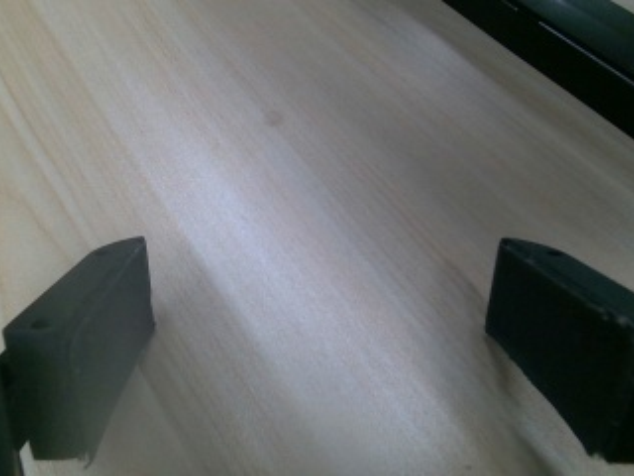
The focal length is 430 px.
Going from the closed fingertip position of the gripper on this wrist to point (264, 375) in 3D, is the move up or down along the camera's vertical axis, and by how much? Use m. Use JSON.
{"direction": "down", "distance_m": 0.025}

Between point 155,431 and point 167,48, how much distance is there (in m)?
0.123

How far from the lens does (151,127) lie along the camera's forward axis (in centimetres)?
12.9

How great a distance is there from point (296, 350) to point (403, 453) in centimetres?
3.1

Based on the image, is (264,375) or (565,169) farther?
(565,169)

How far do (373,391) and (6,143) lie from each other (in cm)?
12.7

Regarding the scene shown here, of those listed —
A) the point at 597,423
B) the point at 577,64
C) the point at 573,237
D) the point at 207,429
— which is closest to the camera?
the point at 597,423

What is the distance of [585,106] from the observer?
14.1cm

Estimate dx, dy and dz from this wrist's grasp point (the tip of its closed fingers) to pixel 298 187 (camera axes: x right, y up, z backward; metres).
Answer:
(-0.005, 0.020, -0.008)

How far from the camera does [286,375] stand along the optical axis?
0.096 meters

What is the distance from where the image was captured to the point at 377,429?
0.092 m

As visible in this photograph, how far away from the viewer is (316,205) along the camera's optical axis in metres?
0.118

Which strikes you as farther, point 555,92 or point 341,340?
point 555,92

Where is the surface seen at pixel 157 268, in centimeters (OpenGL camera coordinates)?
(-4.1, -0.8, -10.7)

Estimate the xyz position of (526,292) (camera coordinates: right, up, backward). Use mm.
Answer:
(37, -10, -79)

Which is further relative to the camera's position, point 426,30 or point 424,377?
point 426,30

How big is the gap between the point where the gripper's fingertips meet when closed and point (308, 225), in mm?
10

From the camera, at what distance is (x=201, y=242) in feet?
0.365

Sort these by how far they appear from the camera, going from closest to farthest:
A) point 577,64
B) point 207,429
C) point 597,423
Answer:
point 597,423 → point 207,429 → point 577,64

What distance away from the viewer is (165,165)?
0.122 meters

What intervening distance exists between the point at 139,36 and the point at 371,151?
0.095 metres

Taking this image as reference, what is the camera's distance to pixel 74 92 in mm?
135

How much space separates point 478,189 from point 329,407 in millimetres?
72

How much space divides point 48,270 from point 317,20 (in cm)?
12.2

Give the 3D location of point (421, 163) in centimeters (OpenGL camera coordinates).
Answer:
(3.0, 2.1, -12.7)

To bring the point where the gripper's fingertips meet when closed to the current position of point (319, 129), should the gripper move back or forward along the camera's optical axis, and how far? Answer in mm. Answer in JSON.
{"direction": "forward", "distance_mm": 19}

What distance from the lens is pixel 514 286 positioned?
0.272 feet
